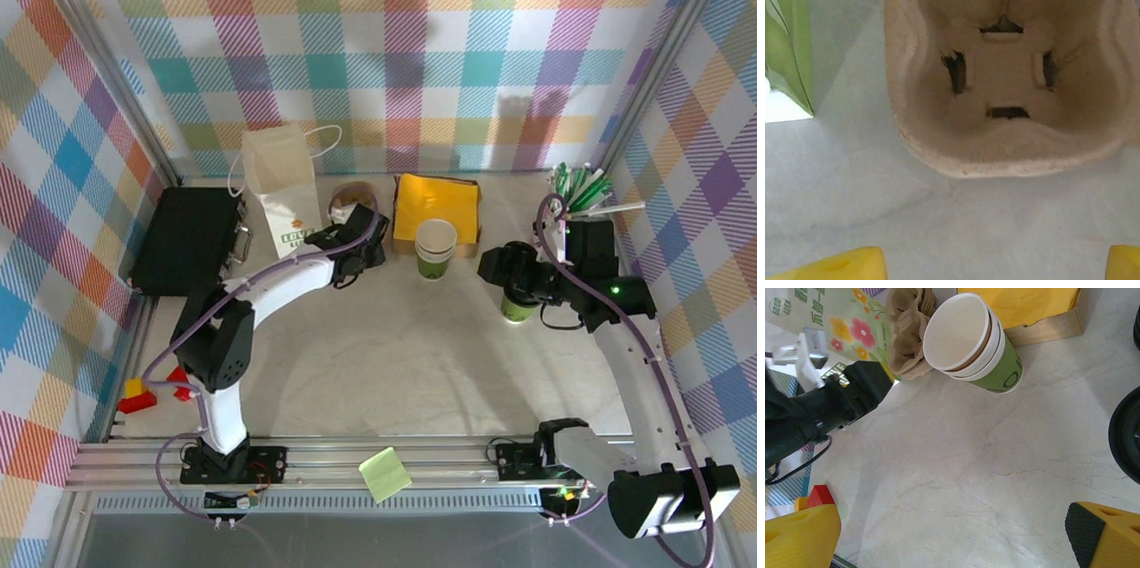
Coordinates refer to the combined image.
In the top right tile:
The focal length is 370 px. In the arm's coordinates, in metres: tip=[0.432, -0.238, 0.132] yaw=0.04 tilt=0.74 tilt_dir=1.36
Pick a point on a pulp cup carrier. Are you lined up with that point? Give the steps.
Pulp cup carrier: pixel (1007, 61)
Where the gripper would land, going straight down: (949, 246)
Gap right in the image ≈ 0.025 m
Gap up in the image ≈ 0.093 m
Image right, in the arm's axes = (cos(yaw), sin(yaw)) = (cos(0.04), sin(0.04)) = (0.999, 0.040)
Image up, in the arm's axes = (-sin(yaw), cos(yaw)) = (-0.040, 0.999)
Move = gap right * image right + gap up * image up = 0.025 * (0.999, 0.040) + 0.093 * (-0.040, 0.999) = (0.021, 0.094) m
Target = tip + move = (0.432, -0.238) + (0.021, 0.094) = (0.453, -0.144) m
Length of the move = sqrt(0.021^2 + 0.094^2) = 0.096 m
Lined up (within 0.02 m)? 0.096 >= 0.02, so no
